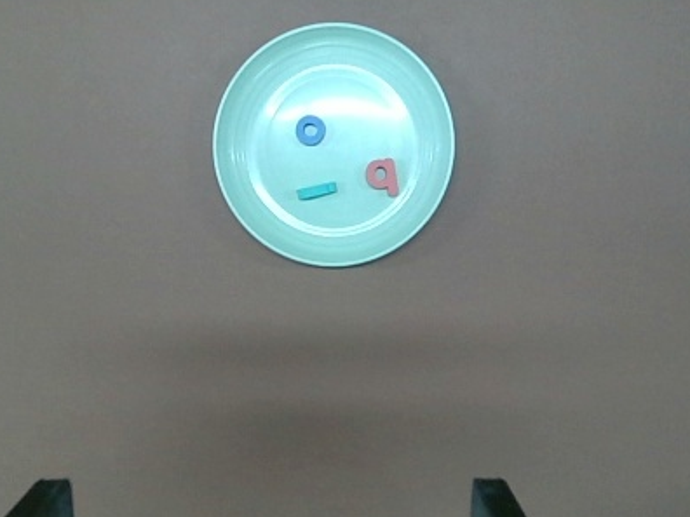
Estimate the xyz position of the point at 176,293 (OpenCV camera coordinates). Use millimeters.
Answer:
(-148, 31, 590)

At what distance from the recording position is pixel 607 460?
0.60 metres

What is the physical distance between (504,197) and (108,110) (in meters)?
0.35

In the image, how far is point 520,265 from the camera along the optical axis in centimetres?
58.5

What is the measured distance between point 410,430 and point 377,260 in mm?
155

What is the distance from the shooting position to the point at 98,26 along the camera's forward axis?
0.56 m

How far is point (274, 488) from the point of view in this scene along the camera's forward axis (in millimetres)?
611

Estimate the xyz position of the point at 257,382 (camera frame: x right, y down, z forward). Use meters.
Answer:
(-0.078, 0.109, 0.599)

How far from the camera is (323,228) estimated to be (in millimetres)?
575

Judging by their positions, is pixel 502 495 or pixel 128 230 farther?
pixel 128 230

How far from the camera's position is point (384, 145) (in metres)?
0.57

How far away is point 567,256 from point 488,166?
0.10 meters

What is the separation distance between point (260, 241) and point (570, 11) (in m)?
0.32

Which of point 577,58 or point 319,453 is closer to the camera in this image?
point 577,58

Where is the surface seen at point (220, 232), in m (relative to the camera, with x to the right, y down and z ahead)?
(-0.109, -0.023, 0.584)

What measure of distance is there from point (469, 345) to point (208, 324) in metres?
0.23

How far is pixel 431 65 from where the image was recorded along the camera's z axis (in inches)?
22.26

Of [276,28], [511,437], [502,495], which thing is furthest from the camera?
[511,437]

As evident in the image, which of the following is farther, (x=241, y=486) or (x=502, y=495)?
(x=241, y=486)

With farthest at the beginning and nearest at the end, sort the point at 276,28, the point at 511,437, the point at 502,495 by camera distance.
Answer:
1. the point at 511,437
2. the point at 276,28
3. the point at 502,495

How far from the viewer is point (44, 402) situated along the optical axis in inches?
23.76

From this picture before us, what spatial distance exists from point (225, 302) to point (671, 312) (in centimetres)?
38.5

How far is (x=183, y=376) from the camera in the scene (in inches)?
23.58
